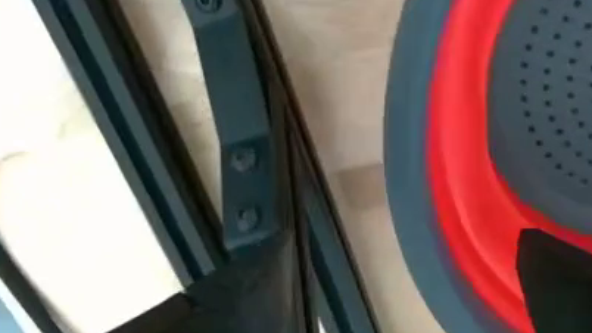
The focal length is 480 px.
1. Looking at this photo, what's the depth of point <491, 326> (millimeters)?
150 millimeters
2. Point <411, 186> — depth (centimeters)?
13.5 centimeters
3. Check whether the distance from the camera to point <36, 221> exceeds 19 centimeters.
yes
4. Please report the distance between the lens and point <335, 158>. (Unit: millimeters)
210 millimeters
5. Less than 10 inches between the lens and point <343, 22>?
yes
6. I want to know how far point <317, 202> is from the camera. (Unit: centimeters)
20.4 centimeters
